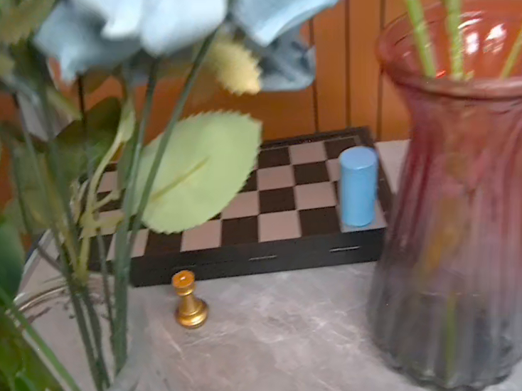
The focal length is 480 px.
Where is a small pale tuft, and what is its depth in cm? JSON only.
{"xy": [234, 67], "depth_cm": 13.6}
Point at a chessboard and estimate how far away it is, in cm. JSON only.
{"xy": [292, 212], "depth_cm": 43.7}
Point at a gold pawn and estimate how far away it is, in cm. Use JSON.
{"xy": [189, 301], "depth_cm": 40.3}
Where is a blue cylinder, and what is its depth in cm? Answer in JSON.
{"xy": [356, 187], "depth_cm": 38.4}
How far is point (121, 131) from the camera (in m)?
0.150
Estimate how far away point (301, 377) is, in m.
0.358
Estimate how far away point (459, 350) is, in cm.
29.4
